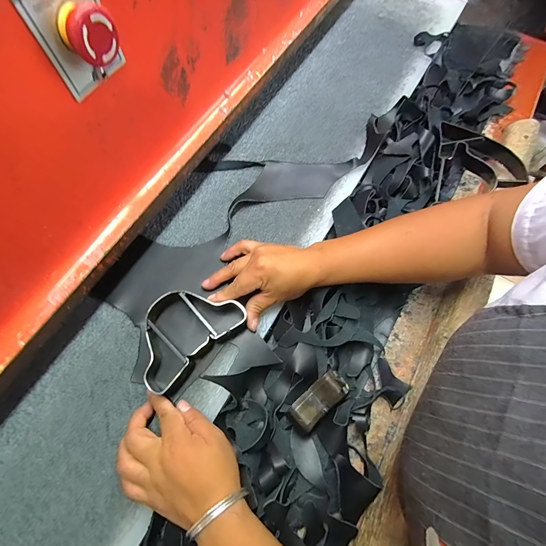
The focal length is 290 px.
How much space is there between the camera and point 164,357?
0.362 m

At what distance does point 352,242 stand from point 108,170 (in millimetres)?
287

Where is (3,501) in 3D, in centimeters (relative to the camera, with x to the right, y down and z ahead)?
(-27.7, 23.5, 30.1)

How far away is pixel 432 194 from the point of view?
0.467 m

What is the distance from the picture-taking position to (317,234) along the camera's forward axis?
43.3cm

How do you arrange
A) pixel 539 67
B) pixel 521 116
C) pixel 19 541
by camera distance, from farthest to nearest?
pixel 539 67, pixel 521 116, pixel 19 541

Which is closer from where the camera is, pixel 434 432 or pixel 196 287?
pixel 434 432

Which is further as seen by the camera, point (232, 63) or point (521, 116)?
point (521, 116)

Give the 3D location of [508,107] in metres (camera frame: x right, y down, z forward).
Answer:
(0.446, -0.314, 0.554)

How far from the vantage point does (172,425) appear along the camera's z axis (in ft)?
1.012

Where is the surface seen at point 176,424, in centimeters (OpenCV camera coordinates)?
(-10.2, 15.9, 30.8)

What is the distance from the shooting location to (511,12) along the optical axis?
59.44 inches

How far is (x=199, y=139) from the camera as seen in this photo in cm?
39.9

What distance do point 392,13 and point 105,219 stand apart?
729 millimetres

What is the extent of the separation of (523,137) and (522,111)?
12.3cm

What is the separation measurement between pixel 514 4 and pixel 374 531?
226.9 centimetres

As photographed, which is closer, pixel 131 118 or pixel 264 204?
pixel 131 118

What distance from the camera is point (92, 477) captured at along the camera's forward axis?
31.3 cm

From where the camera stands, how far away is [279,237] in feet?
1.403

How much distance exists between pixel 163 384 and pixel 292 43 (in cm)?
55.8

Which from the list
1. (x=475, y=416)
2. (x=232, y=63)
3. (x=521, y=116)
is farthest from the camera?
(x=521, y=116)

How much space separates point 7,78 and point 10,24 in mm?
32

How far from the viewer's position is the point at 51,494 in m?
0.304
